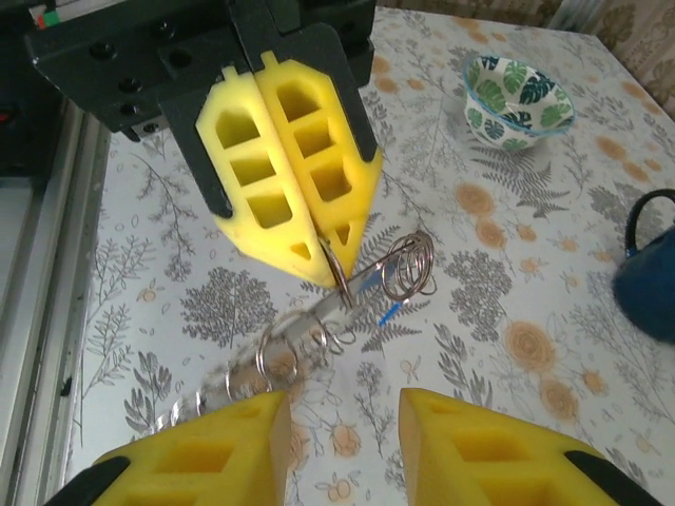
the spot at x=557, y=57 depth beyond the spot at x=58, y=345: 35.5 centimetres
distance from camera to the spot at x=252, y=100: 10.7 centimetres
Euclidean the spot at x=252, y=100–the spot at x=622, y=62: 77.6 centimetres
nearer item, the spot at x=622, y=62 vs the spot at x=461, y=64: the spot at x=461, y=64
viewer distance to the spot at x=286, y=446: 8.7 centimetres
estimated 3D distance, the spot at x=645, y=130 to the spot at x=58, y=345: 68.6 centimetres
